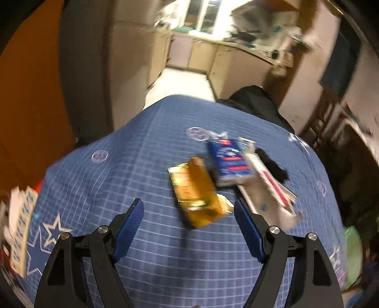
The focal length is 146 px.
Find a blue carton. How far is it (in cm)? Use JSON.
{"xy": [228, 161], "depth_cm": 20.6}
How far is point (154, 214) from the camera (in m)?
0.183
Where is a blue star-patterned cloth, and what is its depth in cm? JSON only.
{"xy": [151, 272], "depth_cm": 13.2}
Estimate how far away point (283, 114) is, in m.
1.314
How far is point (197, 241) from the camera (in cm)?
16.9
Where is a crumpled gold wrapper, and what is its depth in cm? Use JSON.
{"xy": [197, 194], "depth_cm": 18.1}
